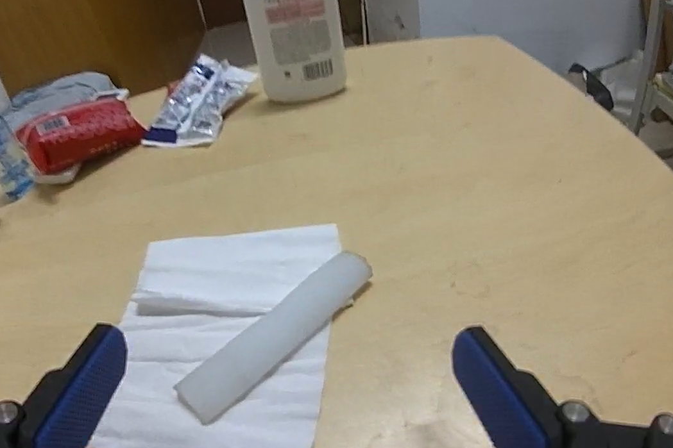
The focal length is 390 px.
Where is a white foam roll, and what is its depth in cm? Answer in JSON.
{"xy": [272, 347], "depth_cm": 17.0}
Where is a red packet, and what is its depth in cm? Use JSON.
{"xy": [83, 131], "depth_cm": 31.9}
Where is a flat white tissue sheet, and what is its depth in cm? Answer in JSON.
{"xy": [222, 427], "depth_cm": 14.9}
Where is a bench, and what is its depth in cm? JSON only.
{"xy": [512, 196], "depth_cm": 22.2}
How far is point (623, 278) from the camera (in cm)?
15.8
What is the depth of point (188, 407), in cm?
15.9
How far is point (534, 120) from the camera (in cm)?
28.1
